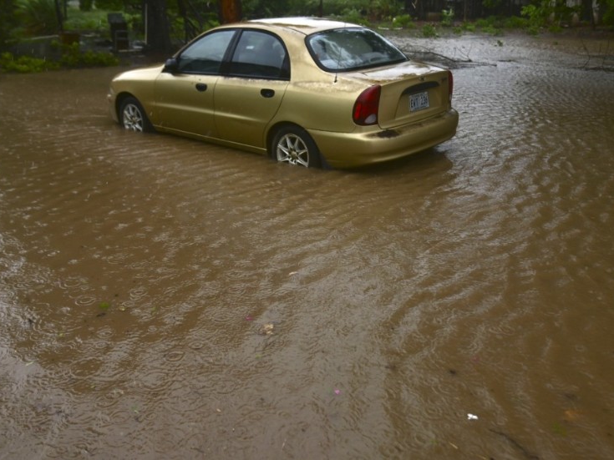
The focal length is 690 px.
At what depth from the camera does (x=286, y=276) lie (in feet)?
16.1

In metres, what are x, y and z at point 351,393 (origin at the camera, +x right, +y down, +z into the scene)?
(0.23, 0.84, 3.54)

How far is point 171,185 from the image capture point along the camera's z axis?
7.01 meters

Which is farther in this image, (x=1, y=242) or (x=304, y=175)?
(x=304, y=175)

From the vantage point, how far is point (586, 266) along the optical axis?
493 cm

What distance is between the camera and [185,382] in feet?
12.0

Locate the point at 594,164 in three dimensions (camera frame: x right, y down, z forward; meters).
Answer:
(3.13, -0.72, 7.50)

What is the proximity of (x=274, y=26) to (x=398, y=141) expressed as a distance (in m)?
2.02

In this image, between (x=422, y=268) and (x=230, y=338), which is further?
(x=422, y=268)

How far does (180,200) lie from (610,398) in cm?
427

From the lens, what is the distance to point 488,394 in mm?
3510

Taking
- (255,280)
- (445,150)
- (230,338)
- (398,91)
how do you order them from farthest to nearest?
(445,150) → (398,91) → (255,280) → (230,338)

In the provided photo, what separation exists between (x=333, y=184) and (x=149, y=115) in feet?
10.9

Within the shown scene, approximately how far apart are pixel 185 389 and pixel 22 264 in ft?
7.45

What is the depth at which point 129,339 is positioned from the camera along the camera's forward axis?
4.11 m

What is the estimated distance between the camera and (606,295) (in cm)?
450

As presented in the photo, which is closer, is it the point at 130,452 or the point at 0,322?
the point at 130,452

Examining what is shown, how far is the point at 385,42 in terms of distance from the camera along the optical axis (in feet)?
26.2

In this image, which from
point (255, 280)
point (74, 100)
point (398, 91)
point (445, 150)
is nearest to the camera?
point (255, 280)

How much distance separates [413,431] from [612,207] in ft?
12.5

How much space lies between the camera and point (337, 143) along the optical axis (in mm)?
7009

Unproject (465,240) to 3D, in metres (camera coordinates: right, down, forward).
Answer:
(1.26, 0.08, 5.46)

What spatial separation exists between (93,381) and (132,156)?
15.9ft
